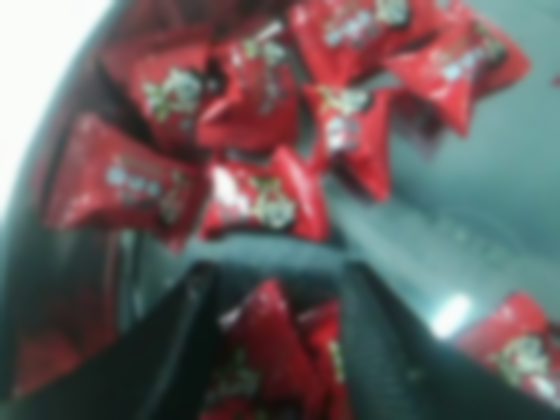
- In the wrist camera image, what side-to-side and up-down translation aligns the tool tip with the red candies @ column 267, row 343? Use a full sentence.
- Lining the jaws up with the red candies @ column 267, row 343 requires a translation of 4 mm left and 8 mm down.
